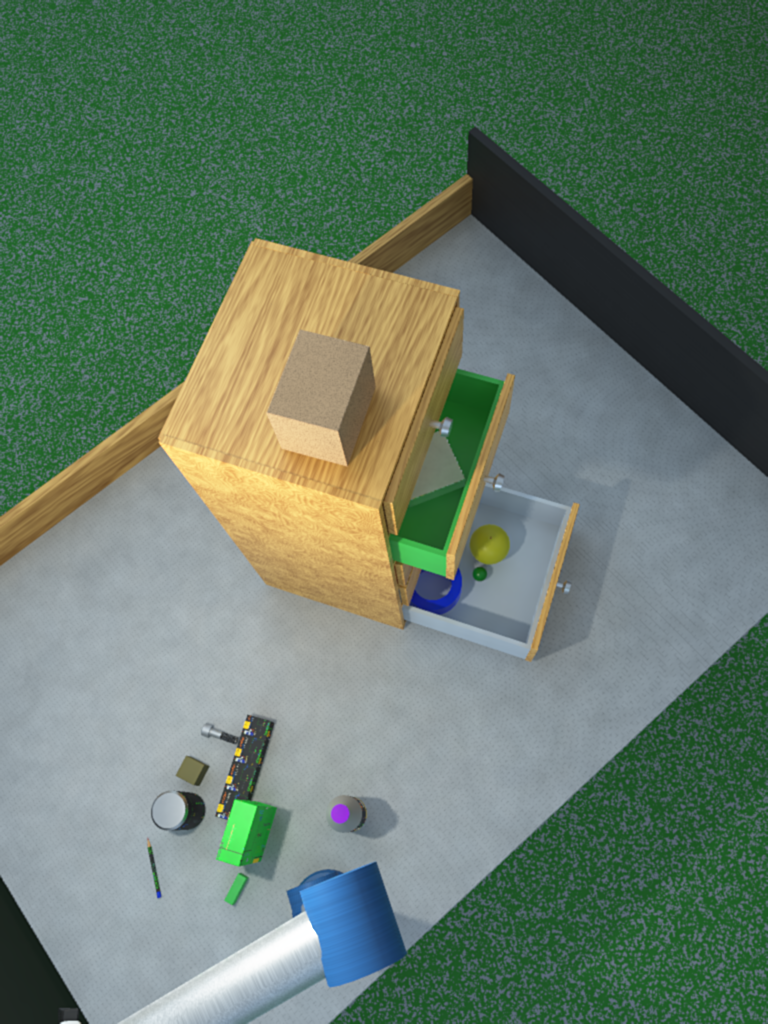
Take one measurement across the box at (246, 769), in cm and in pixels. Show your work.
Actual size ~ 5.5 cm
Opposite edges: (231, 764), (258, 773)
Size in the image = sqrt((258 - 231)**2 + (773 - 764)**2) = 28 px
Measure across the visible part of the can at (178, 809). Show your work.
Actual size ~ 6.3 cm
Opposite edges: (178, 791), (178, 829)
Size in the image = 829 - 791 = 38 px
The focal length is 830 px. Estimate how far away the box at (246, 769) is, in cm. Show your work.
Distance from the camera = focal length * actual size / size in the image = 830 * 5.5 / 28 = 163.0 cm
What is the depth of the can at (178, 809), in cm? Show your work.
Distance from the camera = focal length * actual size / size in the image = 830 * 6.3 / 38 = 137.6 cm
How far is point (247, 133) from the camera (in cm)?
298.9
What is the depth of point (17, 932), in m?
1.721
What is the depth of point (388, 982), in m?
2.035
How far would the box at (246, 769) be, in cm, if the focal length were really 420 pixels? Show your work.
Distance from the camera = focal length * actual size / size in the image = 420 * 5.5 / 28 = 82.5 cm
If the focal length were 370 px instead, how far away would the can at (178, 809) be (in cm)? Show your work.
Distance from the camera = focal length * actual size / size in the image = 370 * 6.3 / 38 = 61.3 cm
